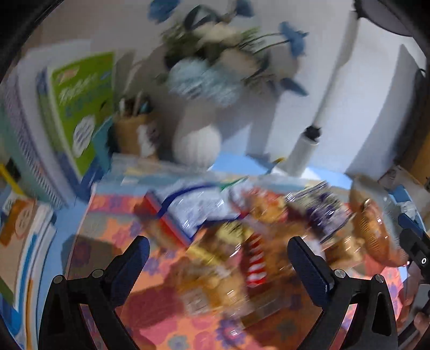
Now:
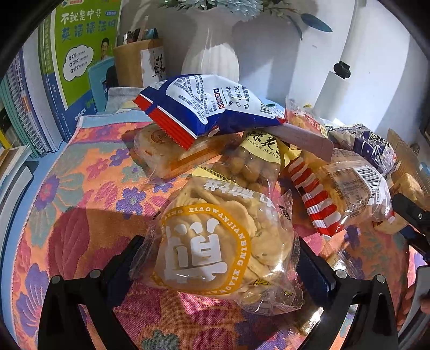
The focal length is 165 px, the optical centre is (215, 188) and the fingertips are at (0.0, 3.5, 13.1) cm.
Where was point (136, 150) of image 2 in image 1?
[148, 228]
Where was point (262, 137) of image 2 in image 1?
[231, 224]
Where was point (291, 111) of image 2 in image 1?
[254, 193]
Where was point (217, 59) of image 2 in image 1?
[202, 140]
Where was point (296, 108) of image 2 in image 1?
[261, 190]
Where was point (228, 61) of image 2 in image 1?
[211, 141]
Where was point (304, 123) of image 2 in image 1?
[264, 202]
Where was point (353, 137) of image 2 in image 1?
[305, 209]
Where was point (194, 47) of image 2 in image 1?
[183, 129]
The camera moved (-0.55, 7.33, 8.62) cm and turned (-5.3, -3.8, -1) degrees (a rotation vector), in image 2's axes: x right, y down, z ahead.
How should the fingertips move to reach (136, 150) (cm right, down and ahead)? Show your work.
In image 1: (148, 228)
Lens distortion: too large to triangulate
Depth ≈ 13.7 cm
Right of the camera ≈ -7.3 cm
Down from the camera ≈ -3.5 cm
Offset = (right, down, depth) − fingertips = (-7.3, -3.5, 13.7) − (0.0, 3.5, 13.1) = (-7.3, -7.0, 0.6) cm
Between the fingers? no
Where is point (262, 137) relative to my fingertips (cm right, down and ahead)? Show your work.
In image 1: (231, 224)
Lens distortion: small
Without the rotation = (231, 224) rotated by (5.3, 3.8, 1) degrees = (241, 209)
Disparity in y = 209 − 137 = 72 px
Pixels from centre = 209 − 188 = 21 px
Depth = (focal length × move down − pixels from centre × move ahead) ÷ disparity = (165 × 7.33 − 21 × 8.62) ÷ 72 = (1209.45 − 181.02) ÷ 72 = 1028.43 ÷ 72 = 14.3 cm
Right of the camera ≈ 4.4 cm
Down from the camera ≈ -4.7 cm
Offset = (right, down, depth) − fingertips = (4.4, -4.7, 14.3) − (0.0, 3.5, 13.1) = (4.4, -8.2, 1.2) cm
Between the fingers? no
